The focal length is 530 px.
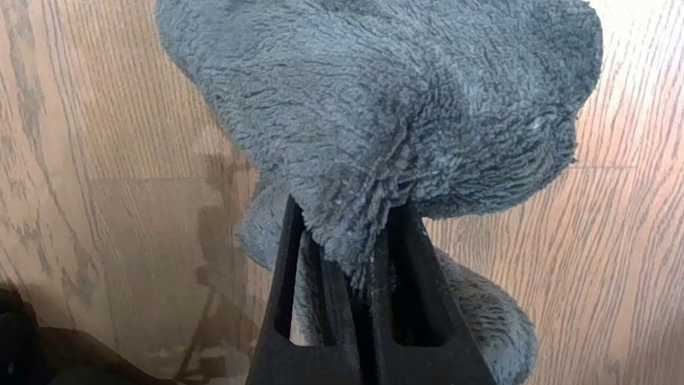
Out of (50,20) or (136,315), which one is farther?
(136,315)

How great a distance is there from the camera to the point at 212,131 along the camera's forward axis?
468mm

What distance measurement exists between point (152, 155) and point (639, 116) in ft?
1.37

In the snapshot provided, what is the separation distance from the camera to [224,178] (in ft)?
1.59

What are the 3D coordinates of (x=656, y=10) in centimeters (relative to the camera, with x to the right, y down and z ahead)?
(23.9, -13.9, 42.2)

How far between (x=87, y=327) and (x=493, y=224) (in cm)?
42.2

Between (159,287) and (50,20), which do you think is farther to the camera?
(159,287)

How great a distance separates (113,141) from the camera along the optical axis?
0.47m

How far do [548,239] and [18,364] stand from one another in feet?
1.69

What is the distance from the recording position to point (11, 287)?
0.52 meters

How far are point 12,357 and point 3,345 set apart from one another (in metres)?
0.02

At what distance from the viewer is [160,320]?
0.54 m

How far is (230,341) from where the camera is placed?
54.2 cm

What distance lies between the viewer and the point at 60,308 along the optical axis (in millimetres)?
531

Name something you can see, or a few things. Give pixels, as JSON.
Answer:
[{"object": "cloth", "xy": [384, 99]}]

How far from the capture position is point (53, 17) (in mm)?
434

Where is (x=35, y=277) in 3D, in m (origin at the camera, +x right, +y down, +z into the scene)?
(-0.312, 0.087, 0.519)
